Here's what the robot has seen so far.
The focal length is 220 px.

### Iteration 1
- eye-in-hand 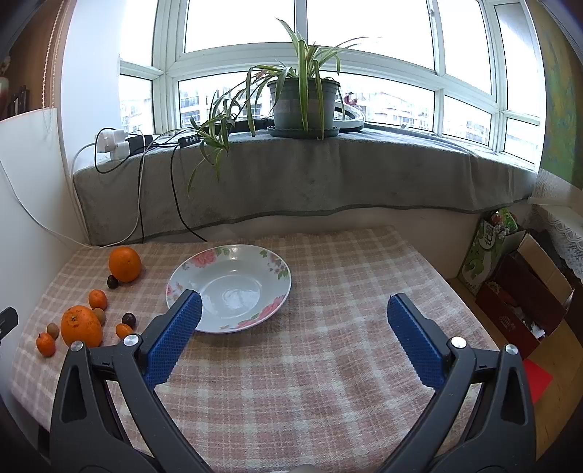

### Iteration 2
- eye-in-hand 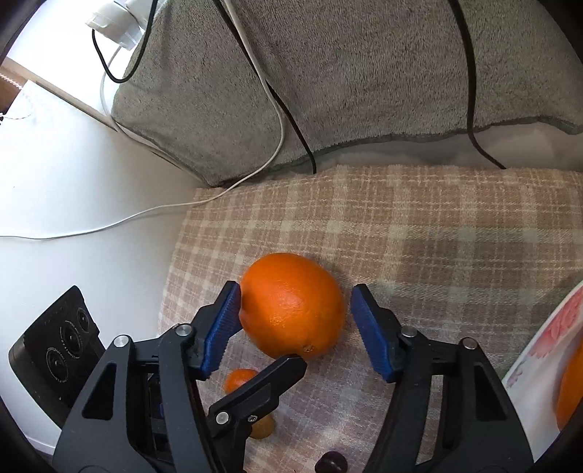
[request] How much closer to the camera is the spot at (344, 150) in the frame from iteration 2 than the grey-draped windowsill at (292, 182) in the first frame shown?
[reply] 238 millimetres
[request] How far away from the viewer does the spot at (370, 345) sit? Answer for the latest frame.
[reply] 79 millimetres

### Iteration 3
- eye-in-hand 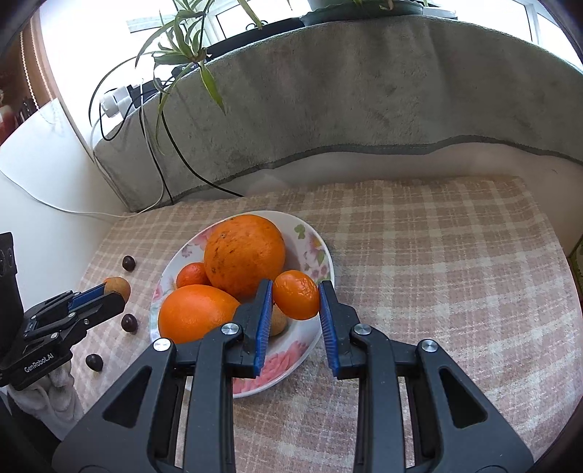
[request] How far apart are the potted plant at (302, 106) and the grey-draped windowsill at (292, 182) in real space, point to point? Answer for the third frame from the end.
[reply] 146 millimetres
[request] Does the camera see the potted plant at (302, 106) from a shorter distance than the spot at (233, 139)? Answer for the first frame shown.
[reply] yes

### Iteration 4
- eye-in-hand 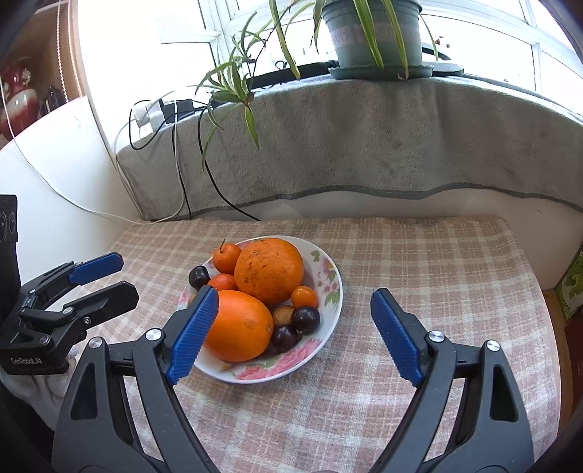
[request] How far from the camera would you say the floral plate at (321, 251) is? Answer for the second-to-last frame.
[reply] 173 millimetres
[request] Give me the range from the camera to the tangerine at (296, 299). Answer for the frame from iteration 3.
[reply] 110 millimetres
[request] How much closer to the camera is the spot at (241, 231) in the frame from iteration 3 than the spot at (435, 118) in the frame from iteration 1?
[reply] 941 millimetres
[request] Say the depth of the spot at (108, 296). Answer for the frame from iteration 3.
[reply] 123 millimetres
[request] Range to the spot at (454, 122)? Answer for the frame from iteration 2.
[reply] 108 millimetres
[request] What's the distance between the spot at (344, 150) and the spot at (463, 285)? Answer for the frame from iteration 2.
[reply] 142 millimetres
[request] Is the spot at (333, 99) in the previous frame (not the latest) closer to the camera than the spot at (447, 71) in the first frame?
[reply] yes
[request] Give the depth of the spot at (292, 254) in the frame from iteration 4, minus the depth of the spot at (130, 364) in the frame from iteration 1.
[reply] 168 millimetres
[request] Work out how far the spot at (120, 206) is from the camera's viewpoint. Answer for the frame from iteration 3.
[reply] 464 millimetres
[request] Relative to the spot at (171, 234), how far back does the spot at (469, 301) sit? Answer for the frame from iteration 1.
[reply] 92 millimetres
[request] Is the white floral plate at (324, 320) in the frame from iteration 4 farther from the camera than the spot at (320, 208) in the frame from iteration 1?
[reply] no
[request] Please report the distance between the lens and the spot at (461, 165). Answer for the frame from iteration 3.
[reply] 215 millimetres
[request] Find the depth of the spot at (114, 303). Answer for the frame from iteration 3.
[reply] 126 millimetres
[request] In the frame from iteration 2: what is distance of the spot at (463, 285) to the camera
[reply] 103 millimetres
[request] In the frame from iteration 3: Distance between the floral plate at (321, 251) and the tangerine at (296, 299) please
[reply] 69 millimetres
